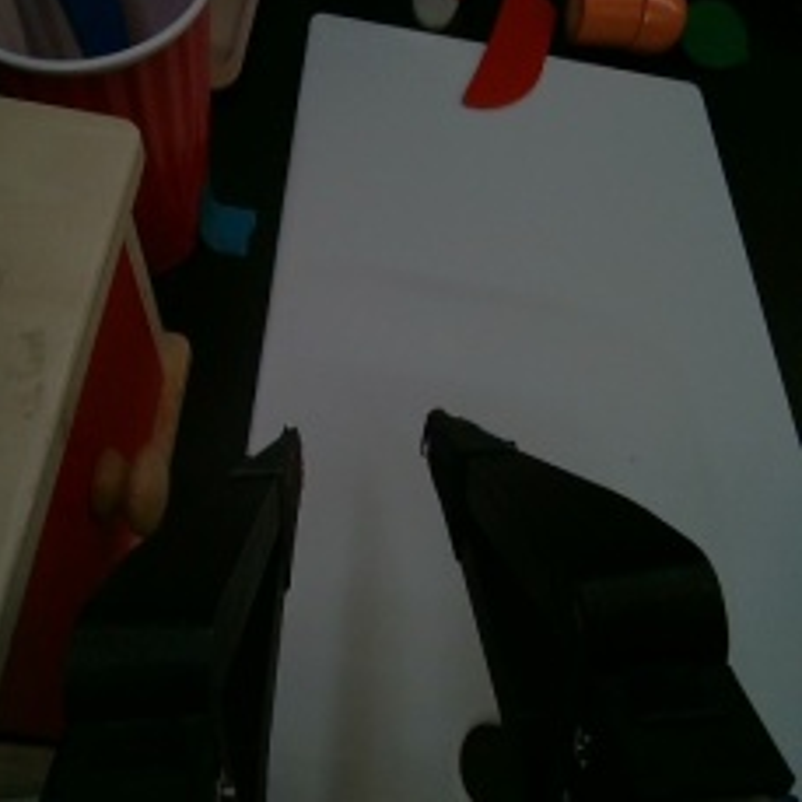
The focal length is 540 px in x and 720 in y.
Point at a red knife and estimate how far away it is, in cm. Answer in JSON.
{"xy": [509, 64], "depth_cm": 34.5}
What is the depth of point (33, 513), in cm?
11.9
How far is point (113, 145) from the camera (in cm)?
16.0
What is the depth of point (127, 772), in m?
0.066
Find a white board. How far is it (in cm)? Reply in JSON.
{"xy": [565, 271], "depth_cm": 28.6}
